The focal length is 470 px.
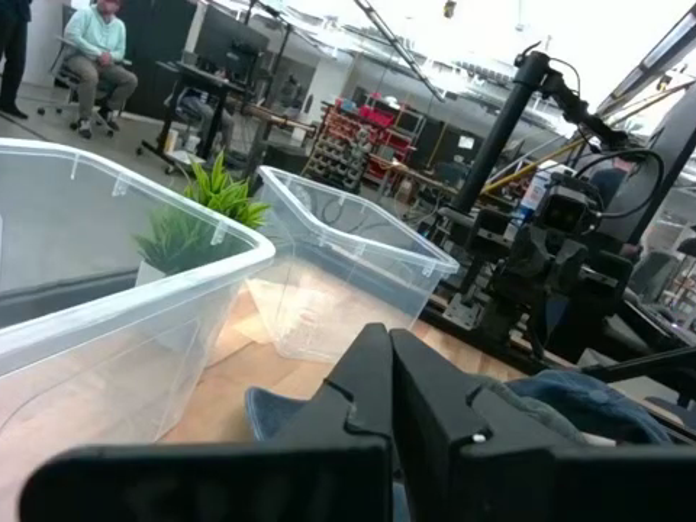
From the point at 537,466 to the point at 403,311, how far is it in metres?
0.481

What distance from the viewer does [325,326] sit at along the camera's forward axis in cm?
46.5

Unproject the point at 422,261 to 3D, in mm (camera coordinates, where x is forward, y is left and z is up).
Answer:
(487, -77, -1)

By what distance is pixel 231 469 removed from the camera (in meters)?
0.036

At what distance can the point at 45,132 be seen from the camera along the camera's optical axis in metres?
3.024

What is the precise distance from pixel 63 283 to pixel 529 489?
41.8cm

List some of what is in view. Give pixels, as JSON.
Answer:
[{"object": "blue cap", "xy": [579, 406]}]

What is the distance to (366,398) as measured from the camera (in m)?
0.070

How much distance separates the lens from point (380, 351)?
0.291 ft

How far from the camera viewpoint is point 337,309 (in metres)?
0.498

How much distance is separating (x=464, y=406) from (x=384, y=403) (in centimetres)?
1.2

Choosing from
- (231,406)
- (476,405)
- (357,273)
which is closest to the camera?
(476,405)

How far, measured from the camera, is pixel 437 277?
0.506 m

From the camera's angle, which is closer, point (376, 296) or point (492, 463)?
point (492, 463)

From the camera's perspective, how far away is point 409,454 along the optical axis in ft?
0.270

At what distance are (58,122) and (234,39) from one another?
1.500 m

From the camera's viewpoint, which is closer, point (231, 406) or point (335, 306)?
point (231, 406)

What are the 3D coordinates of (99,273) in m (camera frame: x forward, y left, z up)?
(0.397, 0.211, -0.011)
